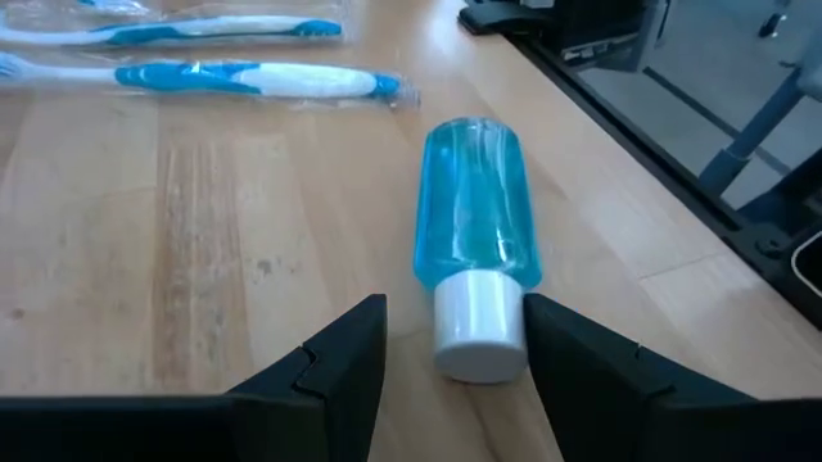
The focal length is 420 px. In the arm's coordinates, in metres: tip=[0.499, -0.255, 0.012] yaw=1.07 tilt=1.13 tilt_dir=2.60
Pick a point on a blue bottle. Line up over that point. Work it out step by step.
Blue bottle: pixel (475, 220)
Spot straight below the gripper: (452, 307)
Offset right in the picture ≈ 0.006 m
Offset up in the picture ≈ 0.019 m
Picture right, in the arm's axes = (cos(yaw), sin(yaw)) = (cos(1.07), sin(1.07)) = (0.480, 0.877)
Picture up, in the arm's axes = (-sin(yaw), cos(yaw)) = (-0.877, 0.480)
Move = offset right × picture right + offset up × picture up = 0.006 × (0.480, 0.877) + 0.019 × (-0.877, 0.480) = (-0.014, 0.014) m
New position = tip + move = (0.499, -0.255) + (-0.014, 0.014) = (0.485, -0.241) m
Distance to move = √((-0.014)² + 0.014²) = 0.01980 m
Lined up before the move (within 0.02 m)? 0.01980 < 0.02, so yes
